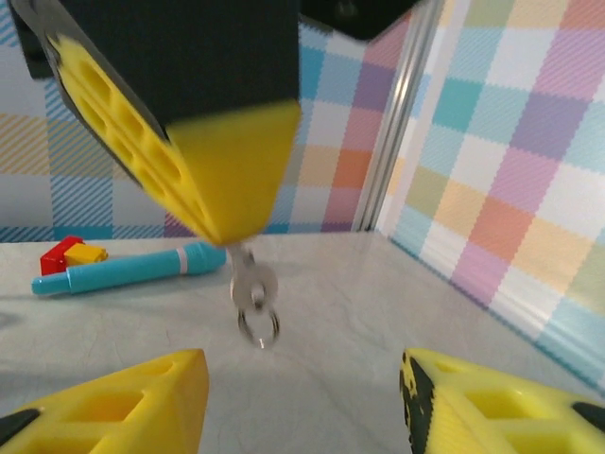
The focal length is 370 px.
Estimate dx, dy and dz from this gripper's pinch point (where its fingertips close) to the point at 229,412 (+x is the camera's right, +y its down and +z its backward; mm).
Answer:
(-65, 135, -248)

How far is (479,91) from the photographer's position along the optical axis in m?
0.652

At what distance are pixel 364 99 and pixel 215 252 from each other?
45.5 cm

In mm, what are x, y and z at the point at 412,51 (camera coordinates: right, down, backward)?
(231, -356, -743)

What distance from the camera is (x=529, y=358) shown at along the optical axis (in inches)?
20.04

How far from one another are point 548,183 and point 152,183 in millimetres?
619

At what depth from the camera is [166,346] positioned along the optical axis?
0.399 meters

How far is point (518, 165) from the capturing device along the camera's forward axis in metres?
0.596

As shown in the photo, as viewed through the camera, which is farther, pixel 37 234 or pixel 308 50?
pixel 308 50

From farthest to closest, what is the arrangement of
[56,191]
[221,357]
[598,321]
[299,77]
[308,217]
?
[308,217] > [56,191] > [598,321] > [221,357] > [299,77]

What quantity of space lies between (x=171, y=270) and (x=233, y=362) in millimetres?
167

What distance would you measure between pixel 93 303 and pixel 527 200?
2.092 ft

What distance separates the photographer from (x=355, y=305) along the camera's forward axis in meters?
0.546

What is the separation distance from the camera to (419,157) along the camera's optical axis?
77.5 centimetres

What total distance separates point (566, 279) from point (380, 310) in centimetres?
27.4

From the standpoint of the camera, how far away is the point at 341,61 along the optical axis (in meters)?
0.701

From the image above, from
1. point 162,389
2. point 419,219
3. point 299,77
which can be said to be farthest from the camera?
point 419,219

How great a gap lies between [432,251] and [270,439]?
53.2cm

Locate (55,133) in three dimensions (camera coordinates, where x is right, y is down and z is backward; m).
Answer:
(-0.358, -0.139, -0.542)

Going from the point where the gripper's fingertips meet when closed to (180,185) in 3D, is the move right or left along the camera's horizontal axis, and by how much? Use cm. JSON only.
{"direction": "left", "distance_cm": 3.1}

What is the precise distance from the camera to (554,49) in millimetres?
547

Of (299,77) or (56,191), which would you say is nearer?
(299,77)

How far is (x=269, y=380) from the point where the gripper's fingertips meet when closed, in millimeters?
318

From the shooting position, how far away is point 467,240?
67.7cm

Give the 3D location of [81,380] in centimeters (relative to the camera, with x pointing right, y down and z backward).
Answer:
(-19.9, 14.0, -33.9)

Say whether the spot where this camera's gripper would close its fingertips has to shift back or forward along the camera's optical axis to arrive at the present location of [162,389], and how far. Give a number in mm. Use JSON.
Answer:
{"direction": "back", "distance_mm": 22}
